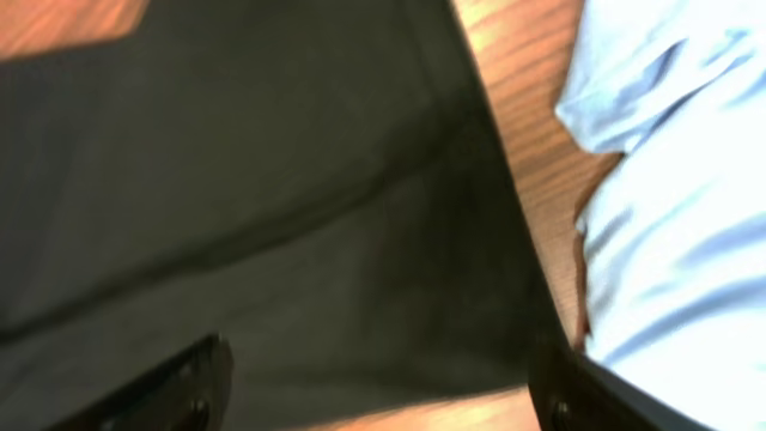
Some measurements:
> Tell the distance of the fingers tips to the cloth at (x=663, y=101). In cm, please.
The cloth at (x=663, y=101) is 15.5 centimeters away.
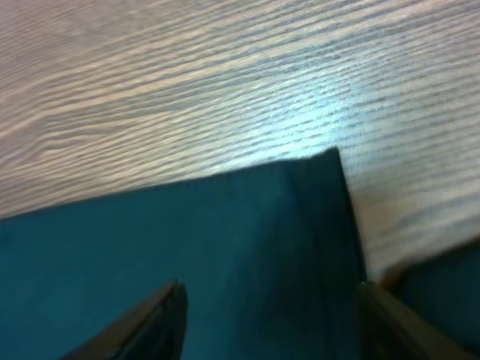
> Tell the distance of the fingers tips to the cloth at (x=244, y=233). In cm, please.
The cloth at (x=244, y=233) is 7.2 centimeters away.
